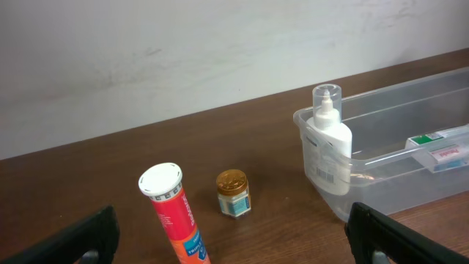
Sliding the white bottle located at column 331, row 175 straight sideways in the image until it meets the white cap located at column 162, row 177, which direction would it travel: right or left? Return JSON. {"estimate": "left"}
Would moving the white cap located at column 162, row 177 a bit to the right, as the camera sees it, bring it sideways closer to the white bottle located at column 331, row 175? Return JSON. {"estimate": "yes"}
